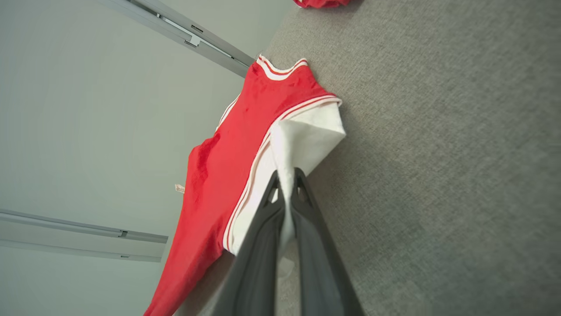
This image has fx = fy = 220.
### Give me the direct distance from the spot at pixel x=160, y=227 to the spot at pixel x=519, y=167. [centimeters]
Around 117.1 cm, point to point.

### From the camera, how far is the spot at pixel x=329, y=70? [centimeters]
The depth is 18.8 cm.

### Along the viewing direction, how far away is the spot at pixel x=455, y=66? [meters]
About 0.110 m.

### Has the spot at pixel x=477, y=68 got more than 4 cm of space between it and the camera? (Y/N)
Y

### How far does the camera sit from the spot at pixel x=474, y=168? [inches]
I'd say 3.8 in.

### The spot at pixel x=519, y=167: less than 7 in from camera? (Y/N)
Y

